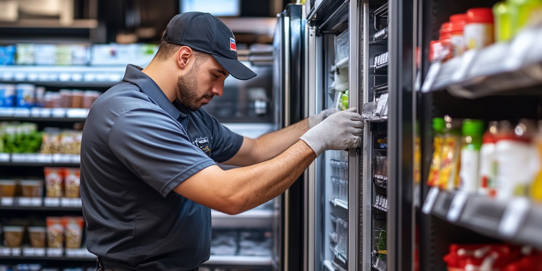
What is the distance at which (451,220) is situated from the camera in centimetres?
93

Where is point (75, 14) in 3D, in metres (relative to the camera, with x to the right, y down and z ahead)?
(-2.00, -1.23, 4.48)

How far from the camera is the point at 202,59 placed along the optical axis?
1.89 m

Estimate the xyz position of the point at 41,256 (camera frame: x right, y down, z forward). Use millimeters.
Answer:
(-2062, 1087, 3934)

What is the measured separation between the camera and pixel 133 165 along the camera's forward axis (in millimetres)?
1620

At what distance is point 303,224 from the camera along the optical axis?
2.60 meters

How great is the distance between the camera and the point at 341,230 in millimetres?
2287

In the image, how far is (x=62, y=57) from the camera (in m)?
4.05

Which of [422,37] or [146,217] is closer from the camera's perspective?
[422,37]

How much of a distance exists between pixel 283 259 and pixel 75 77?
8.83 ft

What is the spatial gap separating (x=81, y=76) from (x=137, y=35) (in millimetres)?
803

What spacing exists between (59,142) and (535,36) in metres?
4.04

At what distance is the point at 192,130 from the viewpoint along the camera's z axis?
210 centimetres

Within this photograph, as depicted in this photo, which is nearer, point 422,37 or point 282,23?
point 422,37

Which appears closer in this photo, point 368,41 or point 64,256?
point 368,41

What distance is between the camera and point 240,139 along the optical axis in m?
2.54

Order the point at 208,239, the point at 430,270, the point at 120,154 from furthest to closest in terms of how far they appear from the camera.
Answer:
the point at 208,239 > the point at 120,154 > the point at 430,270

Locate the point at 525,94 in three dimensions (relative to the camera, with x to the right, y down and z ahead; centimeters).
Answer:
(72, -12, 123)

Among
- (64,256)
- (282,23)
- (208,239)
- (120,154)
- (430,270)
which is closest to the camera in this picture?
(430,270)

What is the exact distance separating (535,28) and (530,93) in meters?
0.58

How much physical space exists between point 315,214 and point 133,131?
4.11ft

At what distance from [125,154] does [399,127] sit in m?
0.99

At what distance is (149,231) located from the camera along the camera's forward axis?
5.87 feet
